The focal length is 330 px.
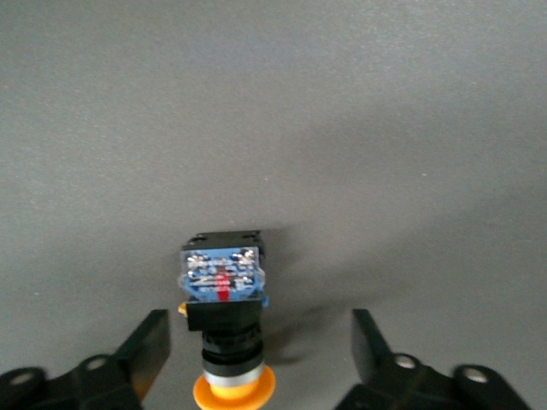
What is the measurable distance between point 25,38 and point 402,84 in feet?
0.565

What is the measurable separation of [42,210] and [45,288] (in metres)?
0.041

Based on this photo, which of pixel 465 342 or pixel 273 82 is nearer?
pixel 273 82

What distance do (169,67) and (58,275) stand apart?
0.118 meters

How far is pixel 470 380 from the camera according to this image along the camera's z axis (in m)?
0.095

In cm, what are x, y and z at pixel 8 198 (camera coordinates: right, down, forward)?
(-13.0, -0.4, 15.9)

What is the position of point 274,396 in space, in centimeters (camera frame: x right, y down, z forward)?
(-0.1, 10.7, 18.5)

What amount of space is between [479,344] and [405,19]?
6.84 inches

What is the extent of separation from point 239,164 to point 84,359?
0.135 m

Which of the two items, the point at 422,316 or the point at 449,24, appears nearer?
the point at 449,24

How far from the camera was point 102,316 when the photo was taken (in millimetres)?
172

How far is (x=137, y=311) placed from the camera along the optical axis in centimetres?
17.2

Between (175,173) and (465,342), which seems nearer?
(175,173)

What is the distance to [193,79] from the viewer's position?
151 mm

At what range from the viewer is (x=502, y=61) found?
6.06 inches

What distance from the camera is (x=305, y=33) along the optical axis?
149 millimetres

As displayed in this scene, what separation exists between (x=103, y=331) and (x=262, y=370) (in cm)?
8.7

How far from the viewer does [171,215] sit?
163 mm

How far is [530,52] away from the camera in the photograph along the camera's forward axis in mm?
153

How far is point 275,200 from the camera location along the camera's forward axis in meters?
0.163

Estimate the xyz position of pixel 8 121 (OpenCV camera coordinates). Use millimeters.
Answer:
(-124, -39, 152)
